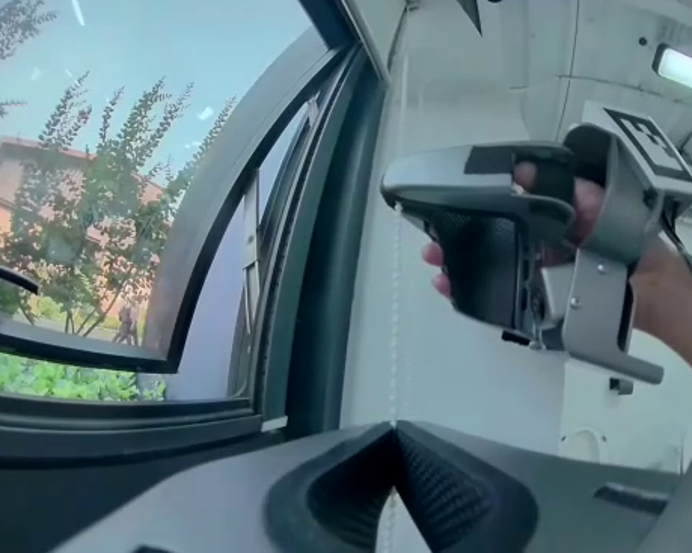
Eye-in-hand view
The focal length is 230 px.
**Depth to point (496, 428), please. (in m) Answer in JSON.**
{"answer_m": 0.148}

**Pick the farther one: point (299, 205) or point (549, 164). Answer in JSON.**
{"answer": "point (299, 205)"}

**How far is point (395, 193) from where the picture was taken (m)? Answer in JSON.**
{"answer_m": 0.134}

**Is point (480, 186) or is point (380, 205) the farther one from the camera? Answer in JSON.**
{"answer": "point (380, 205)"}

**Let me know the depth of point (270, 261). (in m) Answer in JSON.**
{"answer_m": 0.243}

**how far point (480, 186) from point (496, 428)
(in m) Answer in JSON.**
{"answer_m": 0.204}

